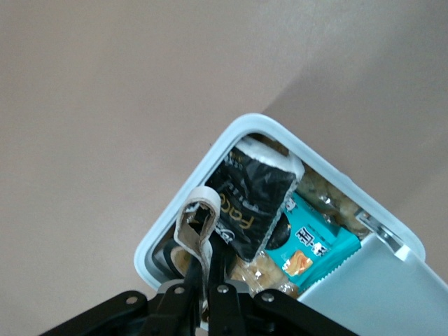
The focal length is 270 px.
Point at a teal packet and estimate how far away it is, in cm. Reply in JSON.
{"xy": [313, 245], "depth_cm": 19.0}
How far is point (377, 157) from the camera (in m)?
0.266
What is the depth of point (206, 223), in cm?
14.2
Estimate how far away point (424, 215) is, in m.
0.269
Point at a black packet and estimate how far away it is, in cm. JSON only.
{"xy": [253, 203], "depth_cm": 17.2}
